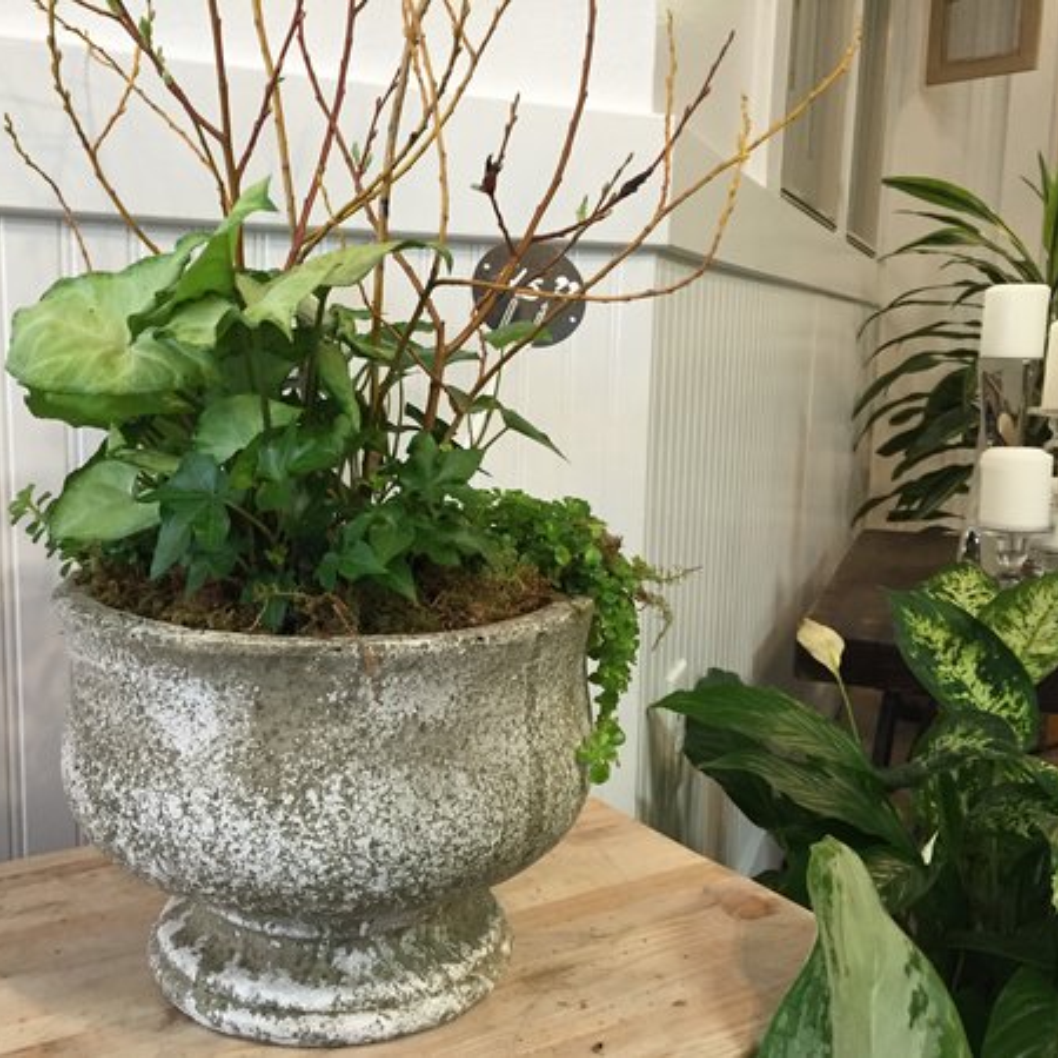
Along the camera's viewing axis, the stone urn planter @ <325, 805> is 0.94 meters out.
The depth of the candle holder @ <995, 431> is 2.21 meters.
Measured from the camera, the surface at <332, 650> is 0.93 meters away.
The z-distance from the camera to the surface at <393, 821> is 0.94 meters.
